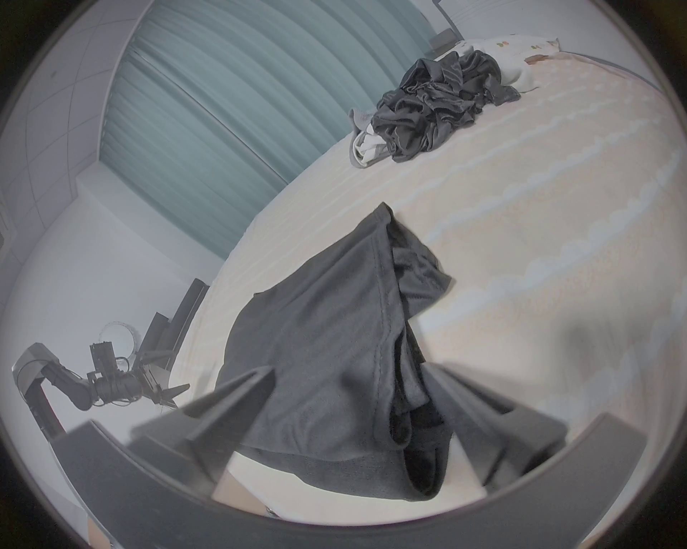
Depth order question: does the spot at pixel <336, 113> come after the spot at pixel <387, 170> going away from the camera? Reply YES or NO.
Answer:
YES
Depth order question: does the spot at pixel <391, 193> come after the spot at pixel <208, 201> going away from the camera? Reply YES or NO.
Answer:
NO
Depth order question: does the spot at pixel <239, 283> come after the spot at pixel <321, 139> going away from the camera? Reply YES or NO.
Answer:
NO
What's the distance to the spot at pixel <275, 269> from the camera position? Roughly is fine. Answer in a sentence.
Answer:
It's about 372 mm away.
Estimate the distance that separates the spot at pixel <275, 269> and the spot at pixel <336, 113>. Roughly is fine. Tell me briefly.
Answer:
About 1388 mm, straight-line.
From the spot at pixel <321, 139>, how far is the spot at pixel <239, 283>? Roughly is fine. Tell me briefly.
Answer:
Around 1314 mm, point to point.
So how far is the spot at pixel <391, 193> from the spot at pixel <208, 201>? Roughly is fine. Tell me briefly.
Answer:
roughly 2208 mm
